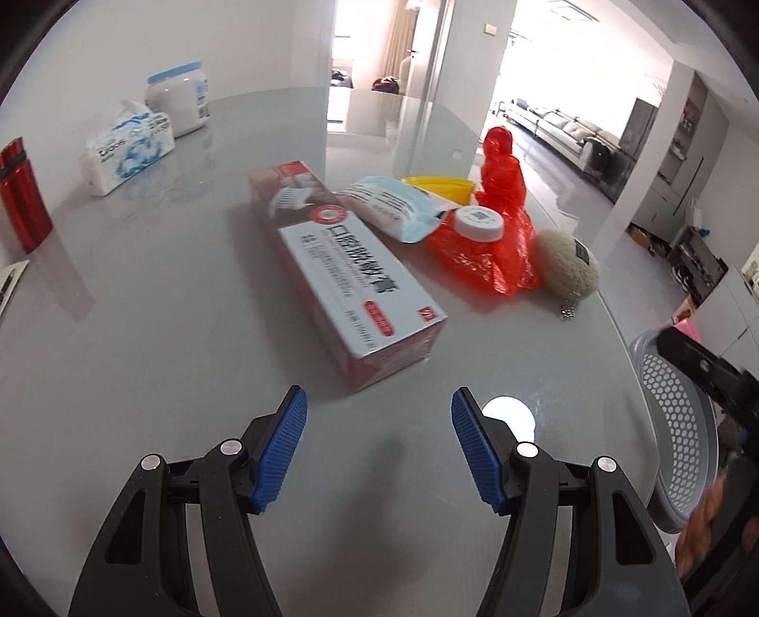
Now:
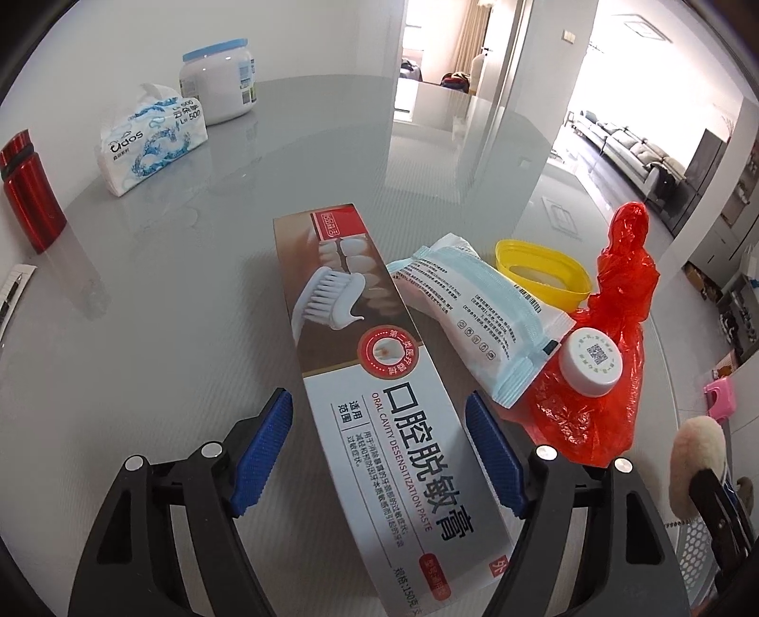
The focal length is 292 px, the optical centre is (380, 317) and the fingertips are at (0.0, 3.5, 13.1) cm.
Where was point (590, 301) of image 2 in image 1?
[477, 195]
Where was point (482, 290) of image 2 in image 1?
[388, 189]
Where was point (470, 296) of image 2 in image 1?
[380, 193]
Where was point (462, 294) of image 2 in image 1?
[374, 193]
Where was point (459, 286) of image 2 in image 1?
[373, 190]
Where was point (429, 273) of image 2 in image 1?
[353, 189]
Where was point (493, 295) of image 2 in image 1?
[395, 190]
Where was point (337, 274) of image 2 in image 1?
[293, 189]
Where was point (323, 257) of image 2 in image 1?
[284, 184]
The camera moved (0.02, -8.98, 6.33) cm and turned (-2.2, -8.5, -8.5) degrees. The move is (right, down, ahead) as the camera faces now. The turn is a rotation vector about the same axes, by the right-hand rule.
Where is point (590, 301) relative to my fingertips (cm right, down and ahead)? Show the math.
In image 1: (477, 195)
Lens distortion: too large to triangulate
Depth by eye: about 14.8 cm
Right of the camera: about 13.2 cm
Down from the camera: about -1.1 cm
From the fingertips = (right, down, depth) - fingertips = (13.2, -1.1, 14.8) - (0.0, 3.5, 13.1) = (13.2, -4.6, 1.7) cm
Would closing now pinch that exact spot? no
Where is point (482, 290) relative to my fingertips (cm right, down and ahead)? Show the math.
In image 1: (388, 189)
Lens distortion: too large to triangulate
Depth by eye: about 14.1 cm
Right of the camera: about 5.2 cm
Down from the camera: about -1.4 cm
From the fingertips = (right, down, depth) - fingertips = (5.2, -1.4, 14.1) - (0.0, 3.5, 13.1) = (5.2, -4.9, 1.0) cm
Would closing now pinch that exact spot? no
